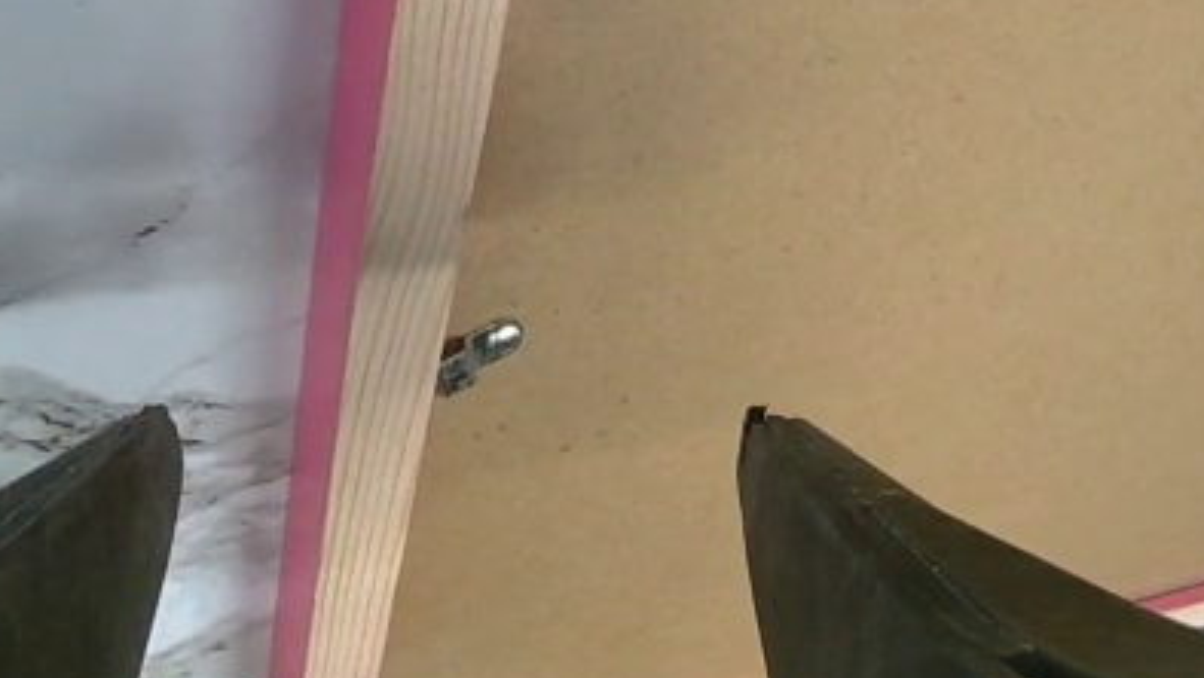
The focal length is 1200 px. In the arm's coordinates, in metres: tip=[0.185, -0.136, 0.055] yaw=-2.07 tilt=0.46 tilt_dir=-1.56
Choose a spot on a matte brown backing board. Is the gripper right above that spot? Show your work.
Matte brown backing board: pixel (994, 74)
Where the gripper would land: (387, 304)
Offset right in the picture ≈ 0.116 m
Offset up in the picture ≈ 0.009 m
Picture right, in the arm's axes = (cos(yaw), sin(yaw)) = (cos(-2.07), sin(-2.07)) = (-0.479, -0.878)
Picture up, in the arm's axes = (-sin(yaw), cos(yaw)) = (0.878, -0.479)
Move = offset right × picture right + offset up × picture up = 0.116 × (-0.479, -0.878) + 0.009 × (0.878, -0.479) = (-0.048, -0.106) m
New position = tip + move = (0.185, -0.136) + (-0.048, -0.106) = (0.137, -0.242) m
Length of the move = √((-0.048)² + (-0.106)²) = 0.116 m
Lined up (within 0.02 m)? 0.116 ≥ 0.02, so no
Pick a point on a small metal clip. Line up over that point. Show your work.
Small metal clip: pixel (481, 349)
Where the gripper would land: (387, 304)
Offset right in the picture ≈ 0.018 m
Offset up in the picture ≈ -0.023 m
Picture right, in the arm's axes = (cos(yaw), sin(yaw)) = (cos(-2.07), sin(-2.07)) = (-0.479, -0.878)
Picture up, in the arm's axes = (-sin(yaw), cos(yaw)) = (0.878, -0.479)
Move = offset right × picture right + offset up × picture up = 0.018 × (-0.479, -0.878) + (-0.023) × (0.878, -0.479) = (-0.029, -0.005) m
New position = tip + move = (0.185, -0.136) + (-0.029, -0.005) = (0.156, -0.141) m
Length of the move = √((-0.029)² + (-0.005)²) = 0.029 m
Lined up before the move (within 0.02 m)? 0.029 ≥ 0.02, so no
